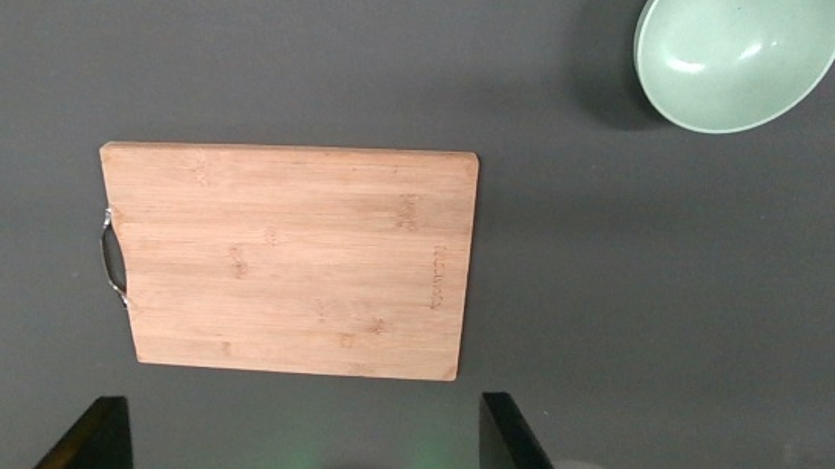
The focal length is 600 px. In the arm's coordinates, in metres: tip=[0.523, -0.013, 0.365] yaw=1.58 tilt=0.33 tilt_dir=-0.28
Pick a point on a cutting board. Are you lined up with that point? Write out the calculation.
Cutting board: pixel (283, 260)
Spot straight below the gripper: (372, 108)
Offset right in the picture ≈ -0.082 m
Offset up in the picture ≈ -0.141 m
Picture right, in the arm's axes = (cos(yaw), sin(yaw)) = (cos(1.58), sin(1.58)) = (-0.009, 1.000)
Picture up, in the arm's axes = (-sin(yaw), cos(yaw)) = (-1.000, -0.009)
Move = offset right × picture right + offset up × picture up = -0.082 × (-0.009, 1.000) + (-0.141) × (-1.000, -0.009) = (0.142, -0.081) m
Target = tip + move = (0.523, -0.013) + (0.142, -0.081) = (0.665, -0.094) m
Distance to move = √(0.142² + (-0.081)²) = 0.163 m
Lined up (within 0.02 m)? 0.163 ≥ 0.02, so no
